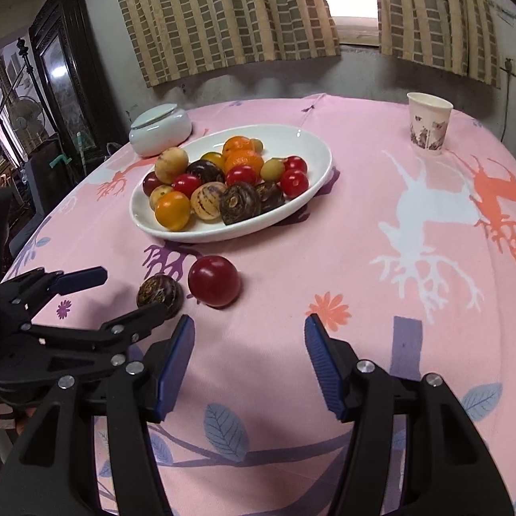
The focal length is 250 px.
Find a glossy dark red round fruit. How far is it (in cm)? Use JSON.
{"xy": [212, 277], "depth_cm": 17.8}
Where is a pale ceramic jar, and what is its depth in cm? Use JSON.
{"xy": [161, 127], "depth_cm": 41.2}
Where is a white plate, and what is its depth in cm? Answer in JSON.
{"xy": [281, 140], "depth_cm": 32.8}
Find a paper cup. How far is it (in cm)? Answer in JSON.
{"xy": [430, 113], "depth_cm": 21.8}
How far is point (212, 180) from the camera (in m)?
0.266
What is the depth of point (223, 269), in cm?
17.9
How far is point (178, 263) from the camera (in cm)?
23.5
